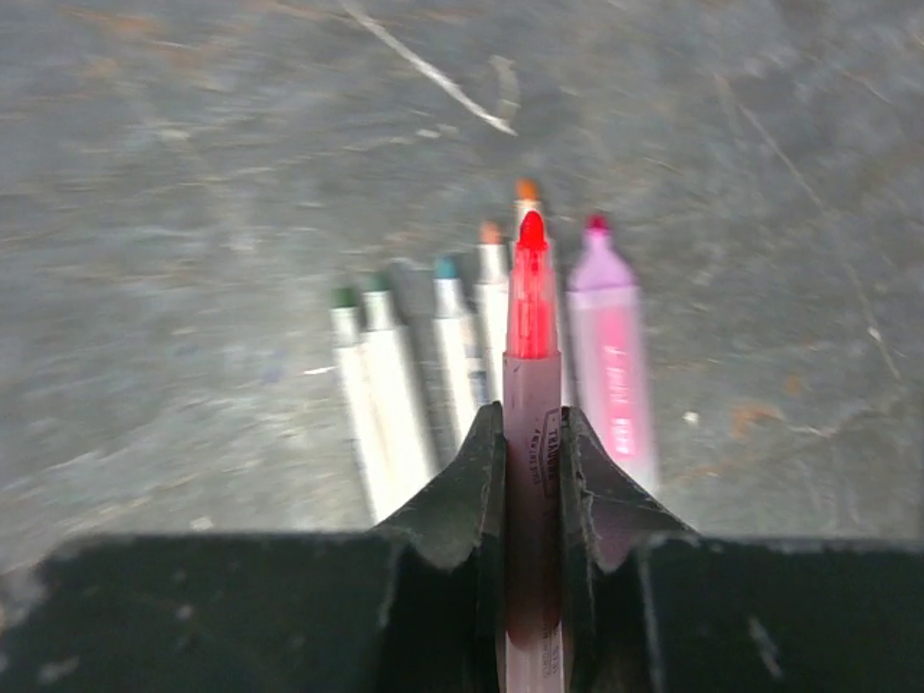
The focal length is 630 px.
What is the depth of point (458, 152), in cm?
21.5
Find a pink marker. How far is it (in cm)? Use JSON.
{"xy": [604, 303], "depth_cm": 21.1}
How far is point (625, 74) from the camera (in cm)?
21.1
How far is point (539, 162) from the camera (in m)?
0.216
